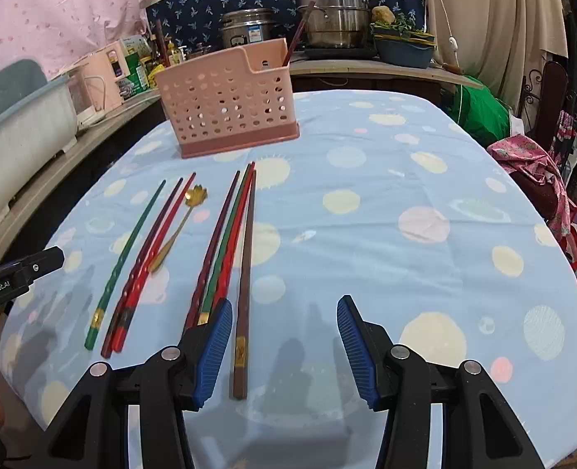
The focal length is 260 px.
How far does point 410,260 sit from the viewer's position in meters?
0.177

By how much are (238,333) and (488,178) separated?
31.7 cm

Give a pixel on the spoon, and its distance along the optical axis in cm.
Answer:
(195, 196), 26.6 cm

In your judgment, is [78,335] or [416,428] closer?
[416,428]

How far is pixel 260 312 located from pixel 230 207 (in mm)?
124

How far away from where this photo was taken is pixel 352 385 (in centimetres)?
12.4

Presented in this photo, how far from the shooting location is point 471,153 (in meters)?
0.282

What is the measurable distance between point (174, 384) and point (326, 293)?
12.4 centimetres

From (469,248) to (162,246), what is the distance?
0.900ft

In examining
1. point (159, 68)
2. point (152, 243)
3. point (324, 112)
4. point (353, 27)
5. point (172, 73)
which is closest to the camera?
point (152, 243)

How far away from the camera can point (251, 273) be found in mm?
191

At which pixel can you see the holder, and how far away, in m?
[229, 102], 0.303 m

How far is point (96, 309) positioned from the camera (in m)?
0.178

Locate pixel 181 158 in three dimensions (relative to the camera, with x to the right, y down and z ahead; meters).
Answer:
(-0.167, -0.120, 0.366)

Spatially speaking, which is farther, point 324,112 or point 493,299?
point 324,112

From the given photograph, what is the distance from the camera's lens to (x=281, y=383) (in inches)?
5.15

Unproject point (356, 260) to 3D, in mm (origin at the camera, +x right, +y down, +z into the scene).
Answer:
(50, 19, 186)

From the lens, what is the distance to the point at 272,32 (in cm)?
82.8

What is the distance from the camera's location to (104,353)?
0.478 ft
